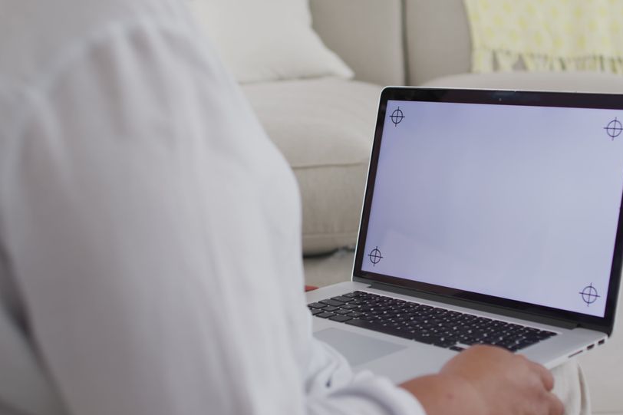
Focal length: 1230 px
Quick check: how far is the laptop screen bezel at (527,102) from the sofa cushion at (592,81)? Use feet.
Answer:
5.1
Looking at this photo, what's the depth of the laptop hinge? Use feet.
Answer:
4.8
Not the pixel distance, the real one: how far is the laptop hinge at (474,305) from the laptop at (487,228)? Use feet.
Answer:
0.3
